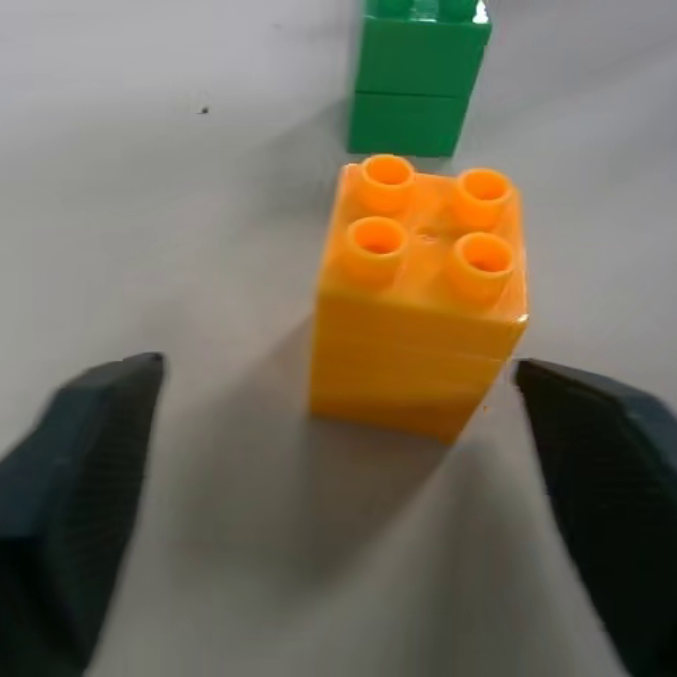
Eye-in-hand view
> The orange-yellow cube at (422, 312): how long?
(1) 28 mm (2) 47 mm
2
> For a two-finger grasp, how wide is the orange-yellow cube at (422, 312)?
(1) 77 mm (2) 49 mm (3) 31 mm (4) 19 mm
3
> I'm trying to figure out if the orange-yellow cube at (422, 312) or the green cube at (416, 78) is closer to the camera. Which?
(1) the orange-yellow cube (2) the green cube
1
